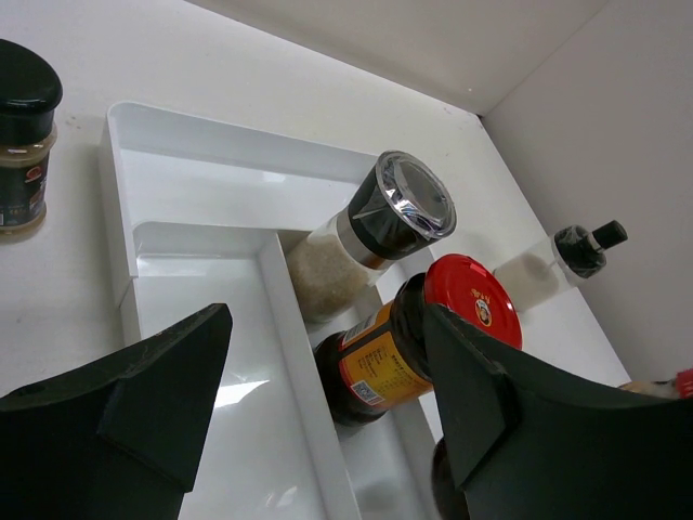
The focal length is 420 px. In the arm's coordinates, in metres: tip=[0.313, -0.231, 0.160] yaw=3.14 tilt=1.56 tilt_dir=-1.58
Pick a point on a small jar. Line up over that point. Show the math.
Small jar: pixel (29, 83)
Going straight down, the gripper lands at: (191, 425)
Offset right in the image ≈ -0.126 m
Offset up in the image ≈ 0.091 m
Image right, in the arm's axes = (cos(yaw), sin(yaw)) = (cos(3.14), sin(3.14)) = (-1.000, 0.002)
Image up, in the arm's axes = (-sin(yaw), cos(yaw)) = (-0.002, -1.000)
Move = offset right * image right + offset up * image up = -0.126 * (-1.000, 0.002) + 0.091 * (-0.002, -1.000) = (0.126, -0.091) m
Goal = tip + move = (0.313, -0.231) + (0.126, -0.091) = (0.439, -0.322) m
Length of the move = sqrt(0.126^2 + (-0.091)^2) = 0.155 m
Lined up before moving (within 0.02 m)? 0.155 >= 0.02, so no
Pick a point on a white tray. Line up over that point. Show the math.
White tray: pixel (203, 194)
Going straight down, the gripper lands at: (191, 425)
Offset right in the image ≈ -0.031 m (measured in the arm's xy plane; from this camera angle, the point appears right of the landing spot)
Offset up in the image ≈ 0.172 m
Image right, in the arm's axes = (cos(yaw), sin(yaw)) = (cos(3.14), sin(3.14)) = (-1.000, 0.002)
Image up, in the arm's axes = (-sin(yaw), cos(yaw)) = (-0.002, -1.000)
Move = offset right * image right + offset up * image up = -0.031 * (-1.000, 0.002) + 0.172 * (-0.002, -1.000) = (0.031, -0.172) m
Goal = tip + move = (0.313, -0.231) + (0.031, -0.172) = (0.344, -0.403) m
Length of the move = sqrt(0.031^2 + (-0.172)^2) = 0.175 m
Lined up before moving (within 0.02 m)? 0.175 >= 0.02, so no
